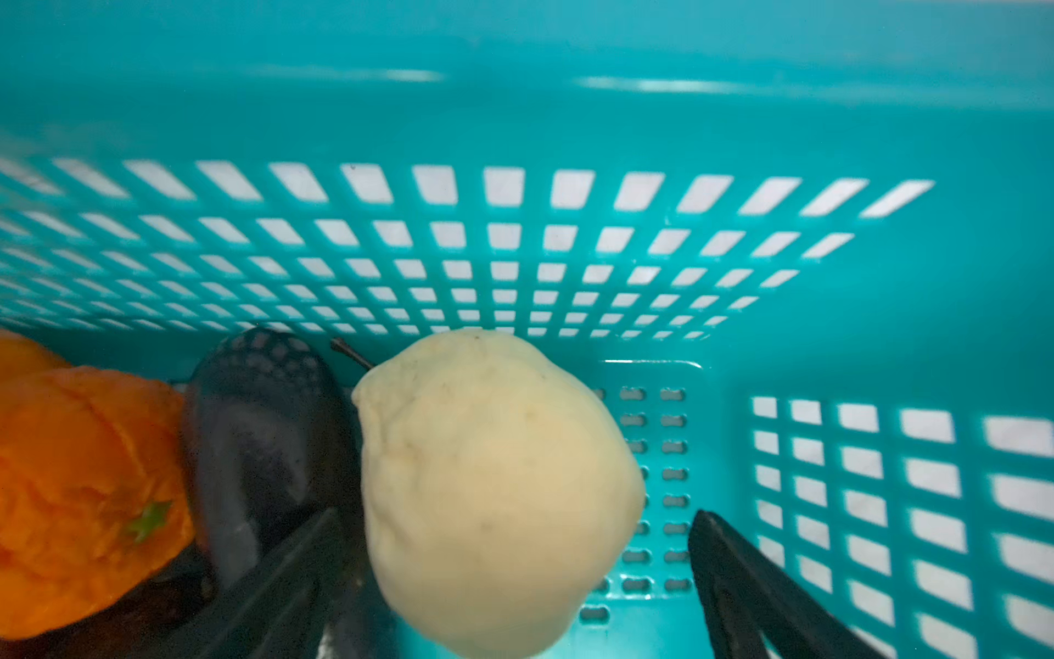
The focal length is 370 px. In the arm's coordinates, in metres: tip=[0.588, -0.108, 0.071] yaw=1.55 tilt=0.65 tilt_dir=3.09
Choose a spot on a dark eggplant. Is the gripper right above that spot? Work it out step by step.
Dark eggplant: pixel (268, 434)
Going straight down, the gripper lands at: (514, 539)
Error right in the picture ≈ -0.067 m
Error up in the picture ≈ 0.025 m
Picture right, in the arm's axes = (cos(yaw), sin(yaw)) = (cos(1.55), sin(1.55)) = (0.021, 1.000)
Picture up, in the arm's axes = (-sin(yaw), cos(yaw)) = (-1.000, 0.021)
Move = error right * picture right + error up * picture up = -0.067 * (0.021, 1.000) + 0.025 * (-1.000, 0.021) = (-0.026, -0.066) m
New position = tip + move = (0.588, -0.108) + (-0.026, -0.066) = (0.562, -0.174) m
Length of the move = sqrt((-0.026)^2 + (-0.066)^2) = 0.071 m
Lined up (within 0.02 m)? 0.071 >= 0.02, so no
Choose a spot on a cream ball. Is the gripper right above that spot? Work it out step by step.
Cream ball: pixel (495, 456)
Going straight down, the gripper lands at: (514, 539)
Error right in the picture ≈ -0.004 m
Error up in the picture ≈ 0.021 m
Picture right, in the arm's axes = (cos(yaw), sin(yaw)) = (cos(1.55), sin(1.55)) = (0.021, 1.000)
Picture up, in the arm's axes = (-sin(yaw), cos(yaw)) = (-1.000, 0.021)
Move = error right * picture right + error up * picture up = -0.004 * (0.021, 1.000) + 0.021 * (-1.000, 0.021) = (-0.021, -0.004) m
New position = tip + move = (0.588, -0.108) + (-0.021, -0.004) = (0.567, -0.112) m
Length of the move = sqrt((-0.021)^2 + (-0.004)^2) = 0.021 m
Lined up (within 0.02 m)? 0.021 >= 0.02, so no
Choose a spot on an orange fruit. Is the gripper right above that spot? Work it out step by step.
Orange fruit: pixel (85, 485)
Going straight down, the gripper lands at: (514, 539)
Error right in the picture ≈ -0.103 m
Error up in the picture ≈ 0.015 m
Picture right, in the arm's axes = (cos(yaw), sin(yaw)) = (cos(1.55), sin(1.55)) = (0.021, 1.000)
Picture up, in the arm's axes = (-sin(yaw), cos(yaw)) = (-1.000, 0.021)
Move = error right * picture right + error up * picture up = -0.103 * (0.021, 1.000) + 0.015 * (-1.000, 0.021) = (-0.017, -0.103) m
New position = tip + move = (0.588, -0.108) + (-0.017, -0.103) = (0.571, -0.211) m
Length of the move = sqrt((-0.017)^2 + (-0.103)^2) = 0.104 m
Lined up (within 0.02 m)? 0.104 >= 0.02, so no
